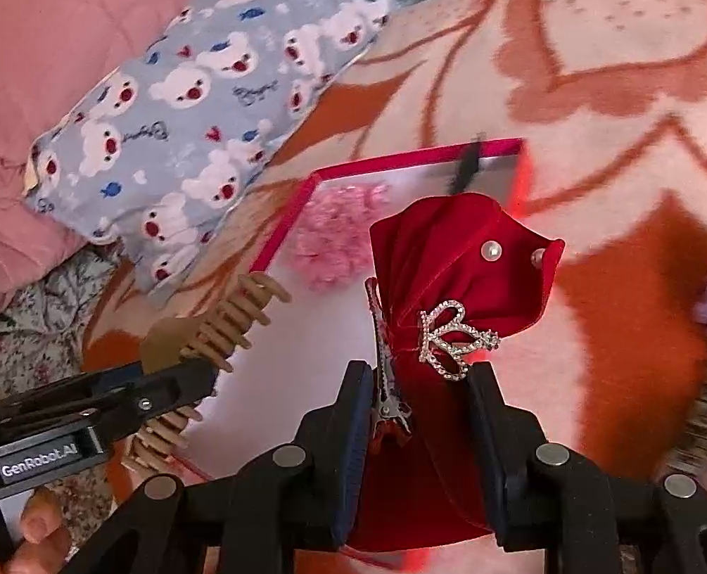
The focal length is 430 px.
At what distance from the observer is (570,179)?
269mm

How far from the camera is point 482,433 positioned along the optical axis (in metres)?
0.087

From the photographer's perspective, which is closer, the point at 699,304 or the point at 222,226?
the point at 699,304

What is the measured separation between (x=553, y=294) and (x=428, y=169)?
158 millimetres

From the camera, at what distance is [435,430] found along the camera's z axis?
0.111m

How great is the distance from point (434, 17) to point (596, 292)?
437mm

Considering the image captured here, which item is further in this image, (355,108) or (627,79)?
(355,108)

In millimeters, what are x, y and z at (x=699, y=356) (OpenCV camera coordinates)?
(173, 39, 167)

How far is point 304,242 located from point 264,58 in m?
0.302

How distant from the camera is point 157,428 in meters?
0.183

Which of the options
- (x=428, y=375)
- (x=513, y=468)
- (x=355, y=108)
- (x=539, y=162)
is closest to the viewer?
(x=513, y=468)

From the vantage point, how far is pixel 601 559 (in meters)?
0.047

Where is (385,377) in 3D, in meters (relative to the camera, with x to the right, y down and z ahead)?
(0.009, 0.027, 0.127)

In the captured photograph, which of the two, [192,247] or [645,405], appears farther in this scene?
[192,247]

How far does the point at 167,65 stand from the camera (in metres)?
0.457

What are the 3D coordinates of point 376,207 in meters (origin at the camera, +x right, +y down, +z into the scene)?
(0.017, -0.060, 0.325)

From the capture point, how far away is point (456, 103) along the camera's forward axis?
0.390 metres

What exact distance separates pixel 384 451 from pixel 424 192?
0.250m

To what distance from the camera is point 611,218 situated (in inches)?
9.19

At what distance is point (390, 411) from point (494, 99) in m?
0.339

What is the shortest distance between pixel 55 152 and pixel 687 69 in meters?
0.697

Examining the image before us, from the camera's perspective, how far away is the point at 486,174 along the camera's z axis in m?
0.305

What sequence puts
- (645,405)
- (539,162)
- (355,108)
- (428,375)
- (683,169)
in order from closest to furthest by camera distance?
1. (428,375)
2. (645,405)
3. (683,169)
4. (539,162)
5. (355,108)
